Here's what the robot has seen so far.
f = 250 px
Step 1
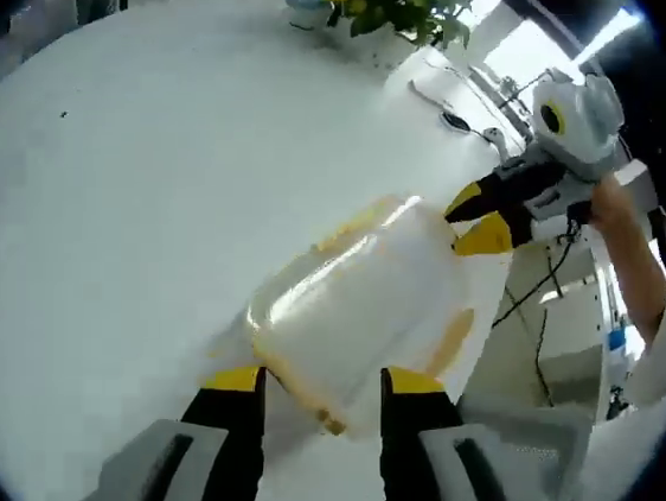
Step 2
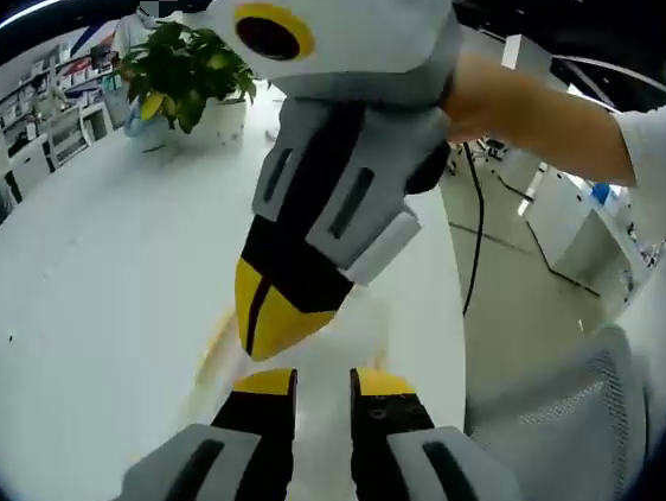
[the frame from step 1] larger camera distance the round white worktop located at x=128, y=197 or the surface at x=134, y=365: the round white worktop located at x=128, y=197
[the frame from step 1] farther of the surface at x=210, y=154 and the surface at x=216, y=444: the surface at x=210, y=154
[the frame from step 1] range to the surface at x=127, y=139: 7 inches
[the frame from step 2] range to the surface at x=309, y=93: 4 inches
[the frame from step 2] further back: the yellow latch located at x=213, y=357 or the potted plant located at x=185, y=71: the potted plant
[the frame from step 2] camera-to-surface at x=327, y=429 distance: 7 inches
